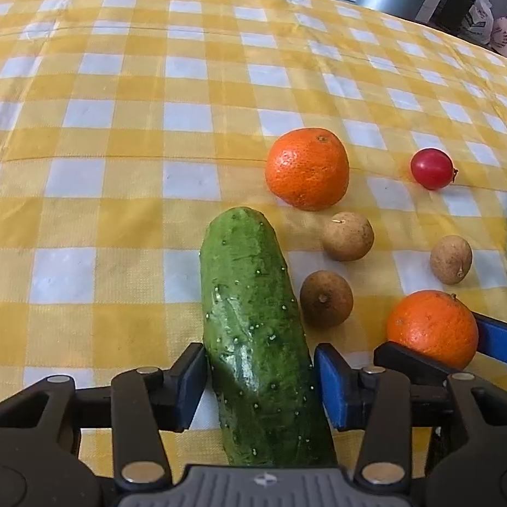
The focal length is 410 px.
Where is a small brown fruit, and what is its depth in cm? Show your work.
Pixel: (324, 295)
Edge pixels: (326, 271), (326, 327)
Size in the image = 327 - 271 = 56 px
True size ≈ 2.6 cm
Depth = focal length * true size / size in the image = 410 * 2.6 / 56 = 19.0 cm
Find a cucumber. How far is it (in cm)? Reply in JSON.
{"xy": [273, 421], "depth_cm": 12.4}
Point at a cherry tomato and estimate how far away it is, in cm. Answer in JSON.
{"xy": [434, 171], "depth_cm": 25.3}
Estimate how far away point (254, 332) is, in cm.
13.8
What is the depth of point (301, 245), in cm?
21.2
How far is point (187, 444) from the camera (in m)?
0.147
